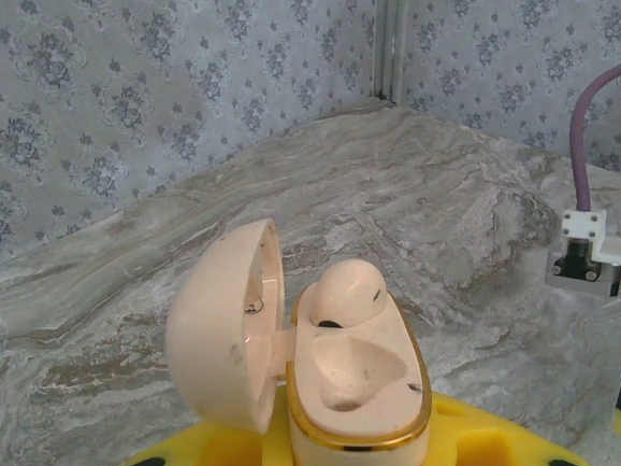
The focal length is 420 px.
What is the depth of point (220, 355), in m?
0.057
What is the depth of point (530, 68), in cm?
63.8
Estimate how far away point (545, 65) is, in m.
0.621
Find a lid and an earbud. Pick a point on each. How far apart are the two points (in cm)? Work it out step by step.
Lid: pixel (226, 316), depth ≈ 5.8 cm
Earbud: pixel (351, 288), depth ≈ 7.2 cm
Difference in the image plane ≈ 1.8 cm
Depth difference = 7.2 - 5.8 = 1.4 cm
Straight-line distance = sqrt(difference in the image plane^2 + depth difference^2) = sqrt(1.8^2 + 1.4^2) = 2.3 cm
